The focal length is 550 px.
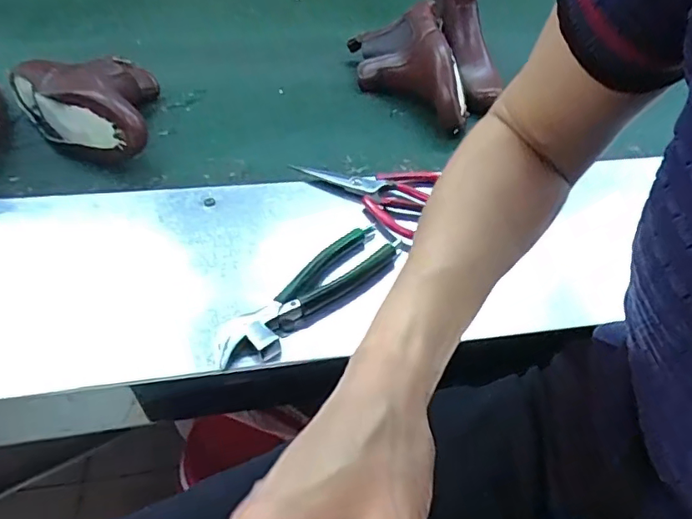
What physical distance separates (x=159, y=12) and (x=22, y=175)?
0.436 m

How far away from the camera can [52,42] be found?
0.953m

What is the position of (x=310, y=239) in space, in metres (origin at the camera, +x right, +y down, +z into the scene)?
(-0.035, -0.020, 0.573)

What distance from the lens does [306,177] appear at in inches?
22.91

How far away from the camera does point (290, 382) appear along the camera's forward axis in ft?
1.443

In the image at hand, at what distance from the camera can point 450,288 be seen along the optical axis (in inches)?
10.10

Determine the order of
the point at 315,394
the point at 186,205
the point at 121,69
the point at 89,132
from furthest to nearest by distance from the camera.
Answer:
the point at 121,69 > the point at 89,132 > the point at 186,205 > the point at 315,394

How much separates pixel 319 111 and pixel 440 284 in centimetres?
54.5

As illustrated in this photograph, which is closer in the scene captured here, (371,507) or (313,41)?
(371,507)

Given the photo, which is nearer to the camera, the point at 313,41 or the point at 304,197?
the point at 304,197

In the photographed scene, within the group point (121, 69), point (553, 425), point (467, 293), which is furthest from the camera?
point (121, 69)

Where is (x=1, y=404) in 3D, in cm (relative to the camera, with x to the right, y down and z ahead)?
(-23.8, 10.1, 41.2)

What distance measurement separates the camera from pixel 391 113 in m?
0.747

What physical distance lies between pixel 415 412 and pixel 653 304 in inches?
4.22

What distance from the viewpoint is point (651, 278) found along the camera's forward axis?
0.210 meters

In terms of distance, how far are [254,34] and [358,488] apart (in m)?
0.871

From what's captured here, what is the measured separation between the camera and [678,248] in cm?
19.2

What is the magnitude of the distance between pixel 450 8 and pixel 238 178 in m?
0.385

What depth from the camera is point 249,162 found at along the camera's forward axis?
0.664 m

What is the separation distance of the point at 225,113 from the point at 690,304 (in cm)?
65.8

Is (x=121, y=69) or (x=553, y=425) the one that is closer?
(x=553, y=425)

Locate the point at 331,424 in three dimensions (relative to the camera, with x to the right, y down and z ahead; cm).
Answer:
(-0.5, 6.4, 21.4)

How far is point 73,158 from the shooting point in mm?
666
